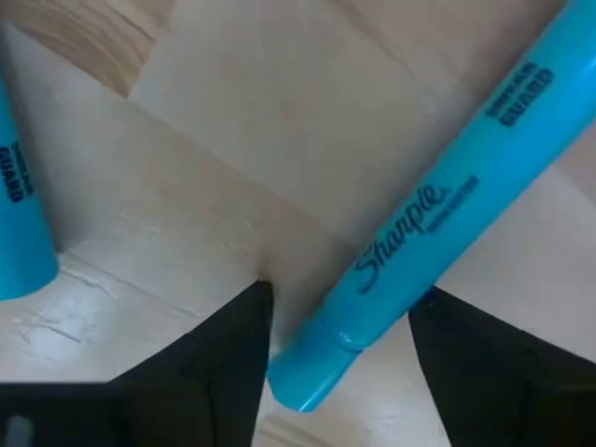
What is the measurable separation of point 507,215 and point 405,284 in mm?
35

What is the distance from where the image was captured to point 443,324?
83 mm

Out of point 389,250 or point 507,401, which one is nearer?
point 507,401

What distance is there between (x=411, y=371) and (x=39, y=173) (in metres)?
0.114

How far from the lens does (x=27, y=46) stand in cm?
8.2

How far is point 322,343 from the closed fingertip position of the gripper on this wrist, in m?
0.019

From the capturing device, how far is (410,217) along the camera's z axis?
3.22 inches

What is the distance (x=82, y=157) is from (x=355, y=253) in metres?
0.069

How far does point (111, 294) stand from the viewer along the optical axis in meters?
0.109

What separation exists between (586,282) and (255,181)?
9.2 cm

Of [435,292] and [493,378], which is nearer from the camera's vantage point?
[493,378]

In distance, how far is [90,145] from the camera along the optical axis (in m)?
0.091

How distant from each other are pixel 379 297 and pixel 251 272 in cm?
3.5

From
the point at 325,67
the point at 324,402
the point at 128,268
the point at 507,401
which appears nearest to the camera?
the point at 507,401

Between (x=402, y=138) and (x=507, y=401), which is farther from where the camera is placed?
(x=402, y=138)

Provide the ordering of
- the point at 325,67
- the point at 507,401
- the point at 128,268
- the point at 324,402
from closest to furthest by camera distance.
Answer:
the point at 507,401 < the point at 325,67 < the point at 128,268 < the point at 324,402

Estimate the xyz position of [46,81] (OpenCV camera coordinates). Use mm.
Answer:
(-53, -30, 85)

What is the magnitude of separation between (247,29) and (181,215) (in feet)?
0.148

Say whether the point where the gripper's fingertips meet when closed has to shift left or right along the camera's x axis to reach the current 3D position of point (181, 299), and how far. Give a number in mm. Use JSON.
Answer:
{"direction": "left", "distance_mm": 43}

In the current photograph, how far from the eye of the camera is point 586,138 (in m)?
0.089

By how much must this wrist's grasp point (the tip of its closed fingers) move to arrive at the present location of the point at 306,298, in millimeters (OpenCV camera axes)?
(-9, 1, 0)

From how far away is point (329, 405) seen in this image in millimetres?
128

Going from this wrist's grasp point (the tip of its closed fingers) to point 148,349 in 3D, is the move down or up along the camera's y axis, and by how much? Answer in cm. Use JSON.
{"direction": "down", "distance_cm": 1.8}

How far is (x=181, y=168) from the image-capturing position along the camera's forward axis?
93 millimetres

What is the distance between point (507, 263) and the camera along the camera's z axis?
0.341ft

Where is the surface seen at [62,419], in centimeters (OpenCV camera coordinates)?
(-2.1, 1.8, 3.6)

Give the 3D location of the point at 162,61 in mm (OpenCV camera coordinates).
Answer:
(-28, -33, 83)
